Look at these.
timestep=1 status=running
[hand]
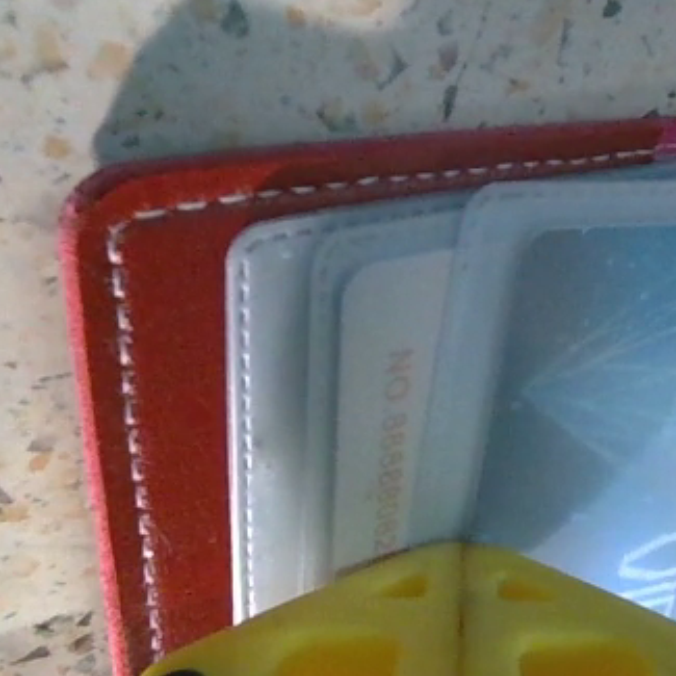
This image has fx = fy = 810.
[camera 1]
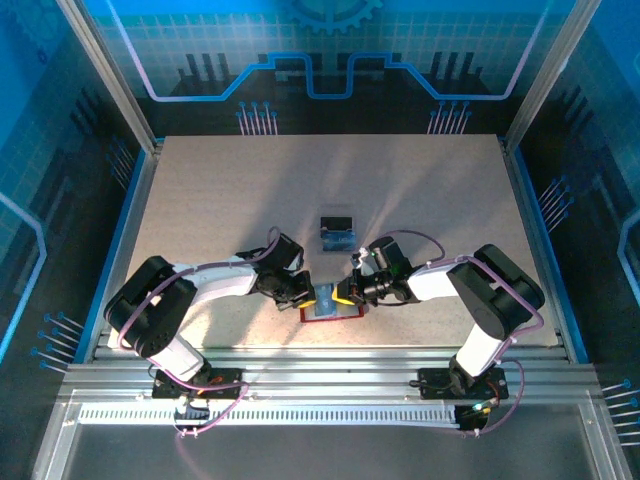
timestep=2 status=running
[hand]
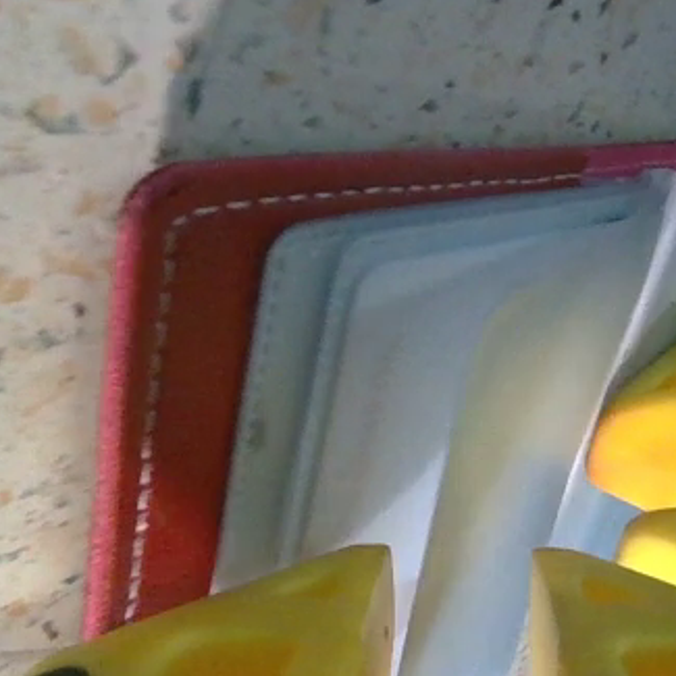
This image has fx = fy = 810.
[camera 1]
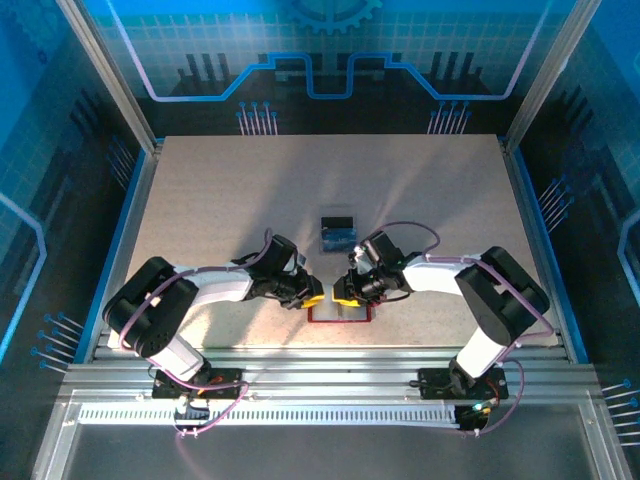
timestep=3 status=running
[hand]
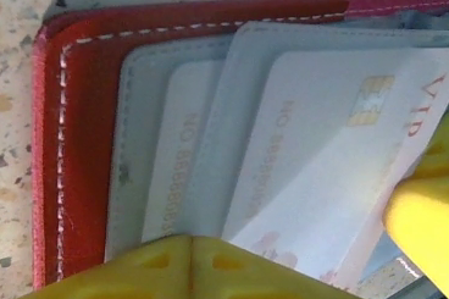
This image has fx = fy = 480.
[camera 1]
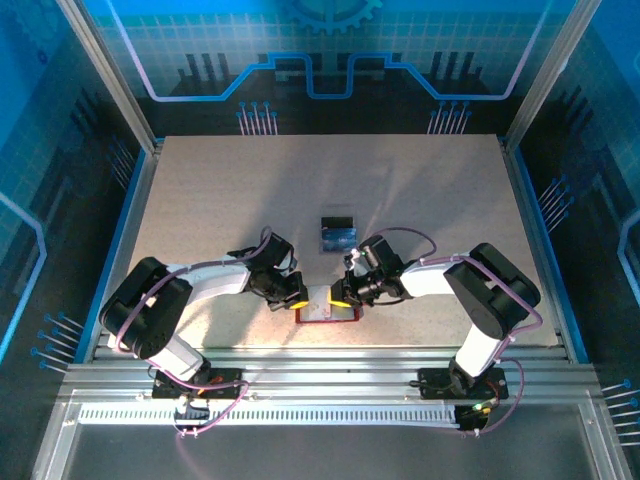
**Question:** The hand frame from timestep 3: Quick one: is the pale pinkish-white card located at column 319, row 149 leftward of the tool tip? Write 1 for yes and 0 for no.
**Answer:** 0

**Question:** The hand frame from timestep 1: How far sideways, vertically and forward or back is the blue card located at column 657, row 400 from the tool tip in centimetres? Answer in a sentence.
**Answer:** Move the gripper 2.3 centimetres right, 1.7 centimetres up and 1.3 centimetres forward.

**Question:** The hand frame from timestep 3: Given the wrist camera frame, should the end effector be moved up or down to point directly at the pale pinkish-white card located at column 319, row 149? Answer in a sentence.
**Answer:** The gripper should go up.

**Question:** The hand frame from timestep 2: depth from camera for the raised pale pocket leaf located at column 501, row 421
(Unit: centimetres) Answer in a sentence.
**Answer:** It's about 11.7 centimetres away.

